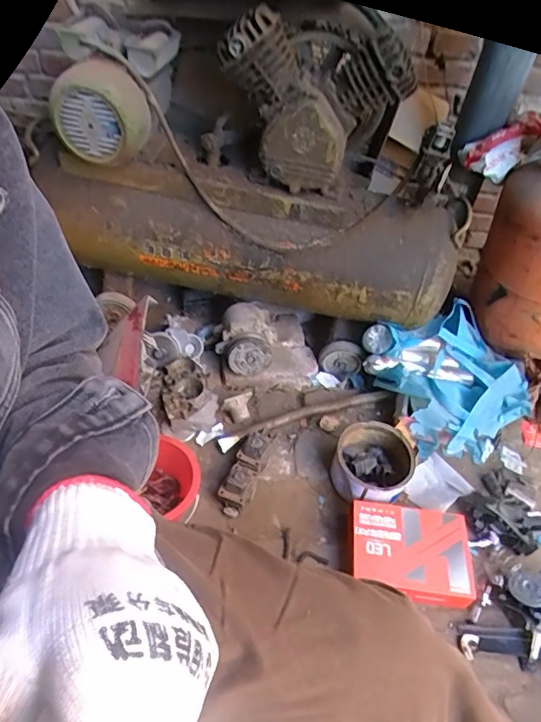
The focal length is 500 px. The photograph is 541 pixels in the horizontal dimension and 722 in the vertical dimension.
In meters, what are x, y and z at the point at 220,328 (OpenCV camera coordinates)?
(-0.119, -0.077, 1.190)

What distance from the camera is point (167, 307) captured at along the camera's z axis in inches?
50.57

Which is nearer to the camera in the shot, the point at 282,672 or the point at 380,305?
the point at 282,672

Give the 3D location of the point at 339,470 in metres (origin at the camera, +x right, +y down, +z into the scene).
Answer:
(0.134, 0.215, 0.982)

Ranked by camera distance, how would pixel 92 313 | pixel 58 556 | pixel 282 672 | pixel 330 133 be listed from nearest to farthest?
pixel 58 556 → pixel 92 313 → pixel 282 672 → pixel 330 133

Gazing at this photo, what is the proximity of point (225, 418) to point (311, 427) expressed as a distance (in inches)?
7.41

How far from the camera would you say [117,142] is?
87.3 centimetres

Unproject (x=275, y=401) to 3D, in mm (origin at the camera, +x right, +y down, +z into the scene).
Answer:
(12, 93, 1147)

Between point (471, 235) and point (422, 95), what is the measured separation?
1.819ft

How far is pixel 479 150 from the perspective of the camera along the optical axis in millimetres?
999

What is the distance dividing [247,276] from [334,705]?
794 mm

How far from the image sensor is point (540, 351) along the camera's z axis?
119.8cm

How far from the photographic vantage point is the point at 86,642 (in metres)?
0.16

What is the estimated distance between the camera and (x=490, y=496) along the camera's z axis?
1.00 m

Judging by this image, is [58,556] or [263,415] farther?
[263,415]

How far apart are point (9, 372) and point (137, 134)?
0.75 metres

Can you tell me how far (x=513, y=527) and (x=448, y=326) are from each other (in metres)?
0.46

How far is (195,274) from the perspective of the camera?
1070 millimetres

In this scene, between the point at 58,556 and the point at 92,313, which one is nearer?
the point at 58,556

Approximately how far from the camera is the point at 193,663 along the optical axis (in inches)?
7.36

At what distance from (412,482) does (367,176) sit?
0.64 metres

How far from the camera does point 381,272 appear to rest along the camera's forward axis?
103.0 centimetres

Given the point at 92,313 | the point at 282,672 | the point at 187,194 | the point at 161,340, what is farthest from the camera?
the point at 161,340
